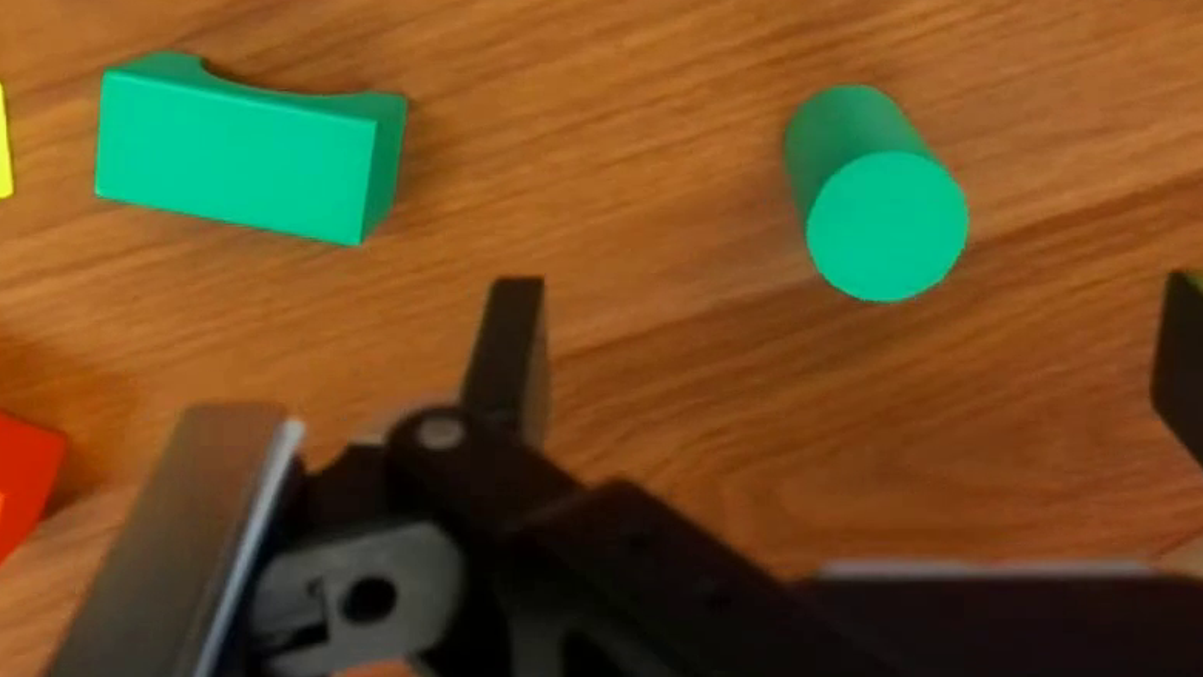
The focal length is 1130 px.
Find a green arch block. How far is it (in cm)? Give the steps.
Location: (232, 153)
Edges: (232, 223), (257, 88)
Span in the image = sqrt((257 - 232)**2 + (223 - 88)**2) = 137 px
Physical span ~ 3.1 cm
Distance = focal length * physical span / span in the image = 1130 * 3.1 / 137 = 25.6 cm
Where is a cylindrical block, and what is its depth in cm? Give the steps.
Location: (884, 207)
Edges: (806, 242), (927, 149)
Span in the image = sqrt((927 - 806)**2 + (242 - 149)**2) = 153 px
Physical span ~ 2.8 cm
Distance = focal length * physical span / span in the image = 1130 * 2.8 / 153 = 20.7 cm
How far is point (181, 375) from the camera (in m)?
0.291
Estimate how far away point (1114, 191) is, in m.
0.271
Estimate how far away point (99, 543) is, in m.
0.306
